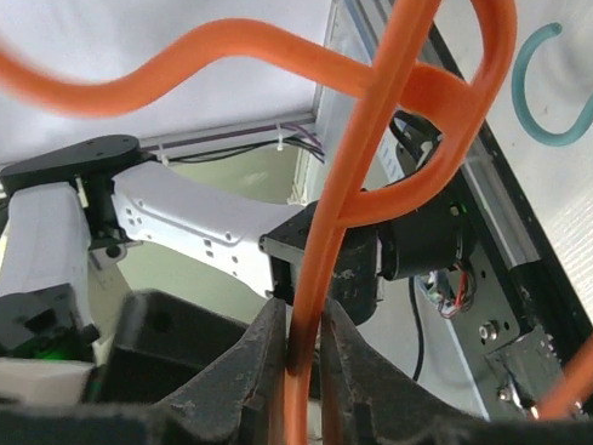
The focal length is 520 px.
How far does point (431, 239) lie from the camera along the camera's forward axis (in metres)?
0.384

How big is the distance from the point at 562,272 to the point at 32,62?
0.534 meters

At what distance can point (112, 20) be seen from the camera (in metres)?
0.536

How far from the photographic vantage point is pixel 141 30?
0.558 m

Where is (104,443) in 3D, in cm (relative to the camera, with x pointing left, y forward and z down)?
(1.2, 3.3, 1.4)

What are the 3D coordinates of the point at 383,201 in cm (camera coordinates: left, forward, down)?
(-2.1, 12.9, -0.5)

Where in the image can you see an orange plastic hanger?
(422, 90)

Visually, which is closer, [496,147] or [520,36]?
[520,36]

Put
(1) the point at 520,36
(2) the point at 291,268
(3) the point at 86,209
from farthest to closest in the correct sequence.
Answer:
1. (3) the point at 86,209
2. (2) the point at 291,268
3. (1) the point at 520,36

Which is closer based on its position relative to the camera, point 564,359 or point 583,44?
point 583,44

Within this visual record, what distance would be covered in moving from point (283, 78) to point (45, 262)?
1.319 feet

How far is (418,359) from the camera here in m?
0.530

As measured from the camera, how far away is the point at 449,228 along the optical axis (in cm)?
38.7

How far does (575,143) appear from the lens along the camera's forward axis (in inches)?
10.97

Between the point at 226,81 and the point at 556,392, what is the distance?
1.641 ft

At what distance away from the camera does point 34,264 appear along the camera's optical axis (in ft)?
1.213

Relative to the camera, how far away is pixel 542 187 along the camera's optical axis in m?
0.311

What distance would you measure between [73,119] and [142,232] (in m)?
0.253
